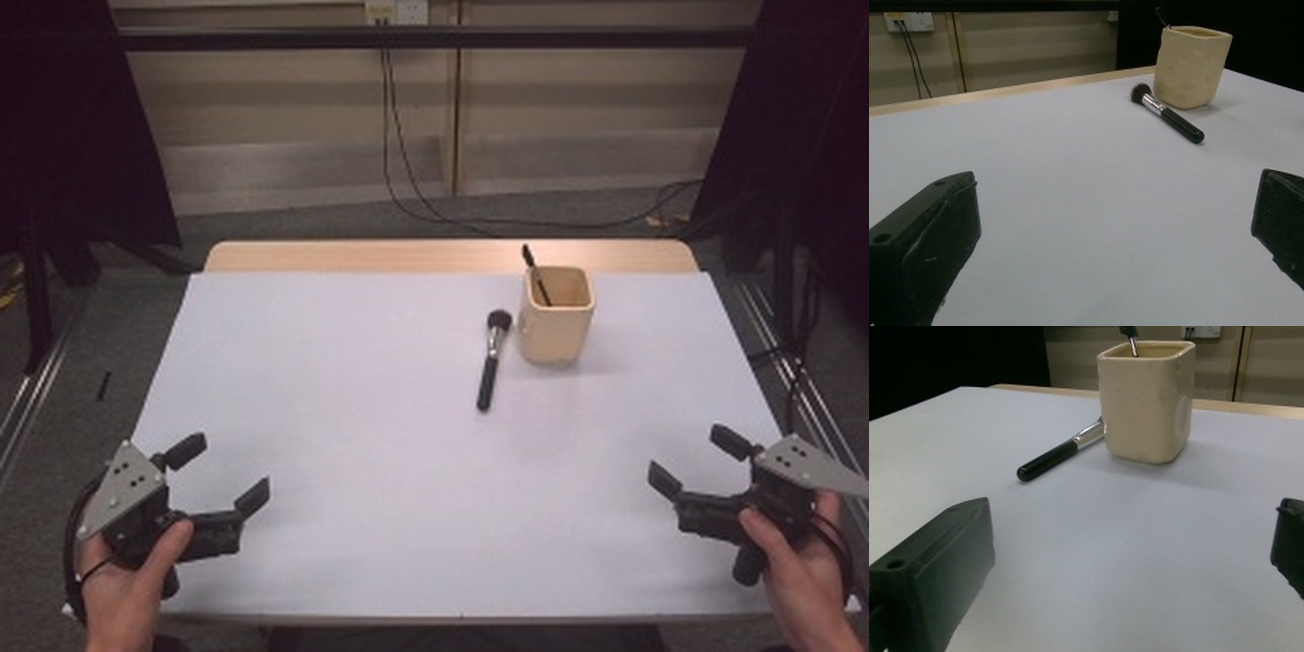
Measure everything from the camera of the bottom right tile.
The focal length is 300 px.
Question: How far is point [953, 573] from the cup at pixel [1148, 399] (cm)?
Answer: About 23.8 cm.

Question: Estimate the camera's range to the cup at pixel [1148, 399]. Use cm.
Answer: About 26.8 cm.

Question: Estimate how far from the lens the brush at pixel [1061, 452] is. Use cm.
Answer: About 33.9 cm.

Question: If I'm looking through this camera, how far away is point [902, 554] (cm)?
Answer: About 6.4 cm.

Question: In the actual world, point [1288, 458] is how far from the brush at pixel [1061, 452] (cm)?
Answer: About 24.2 cm.

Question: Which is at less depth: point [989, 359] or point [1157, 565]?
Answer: Point [1157, 565].

